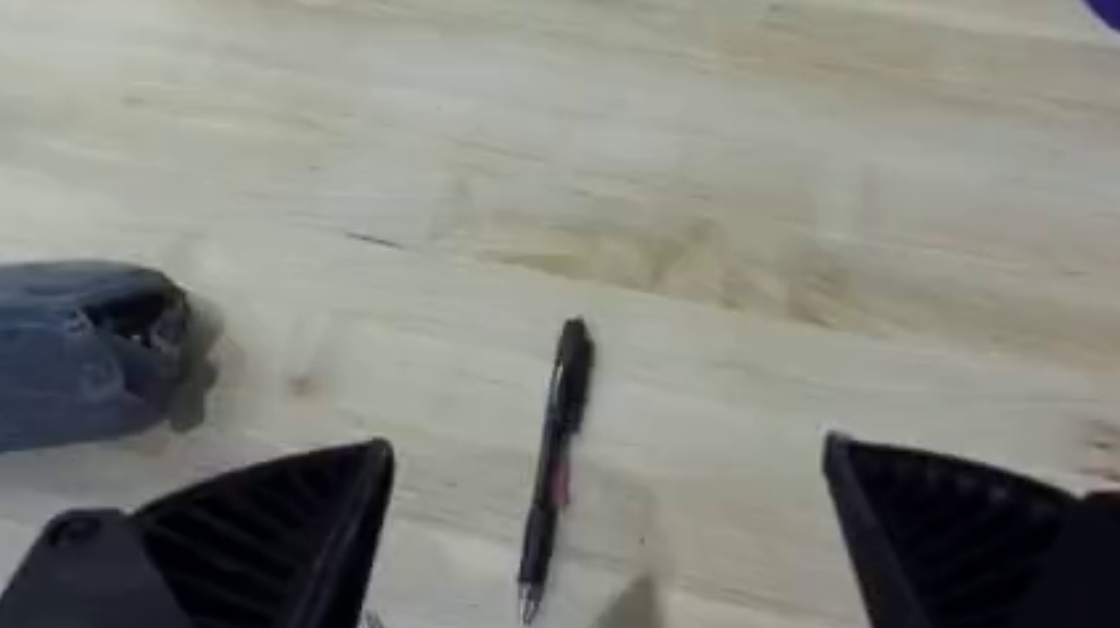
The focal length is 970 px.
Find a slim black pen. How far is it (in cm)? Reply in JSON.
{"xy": [574, 357], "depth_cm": 46.0}
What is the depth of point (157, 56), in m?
0.556
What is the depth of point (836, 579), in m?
0.422
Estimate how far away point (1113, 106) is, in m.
0.482
